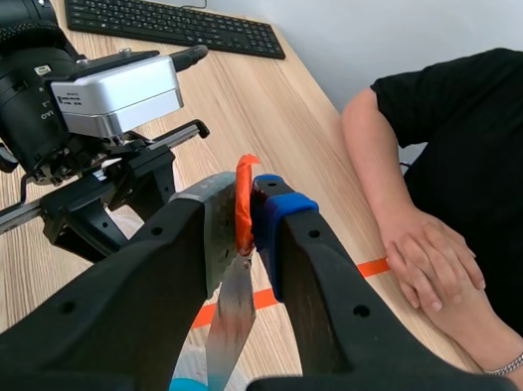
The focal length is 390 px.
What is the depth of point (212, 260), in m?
0.11
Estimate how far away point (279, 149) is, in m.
0.64
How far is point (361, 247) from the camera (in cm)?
55.7
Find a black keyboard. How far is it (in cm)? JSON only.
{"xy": [93, 12], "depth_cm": 66.3}
